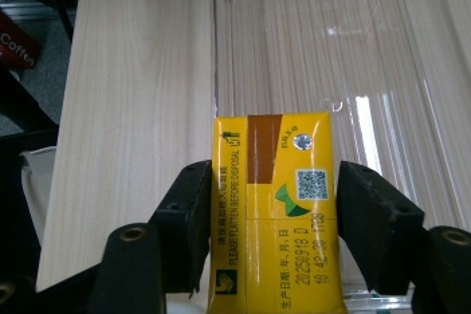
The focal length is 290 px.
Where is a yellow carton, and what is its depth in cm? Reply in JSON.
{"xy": [274, 215], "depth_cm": 8.9}
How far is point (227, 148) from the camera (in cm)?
8.7
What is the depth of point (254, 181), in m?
0.09
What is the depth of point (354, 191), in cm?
8.4
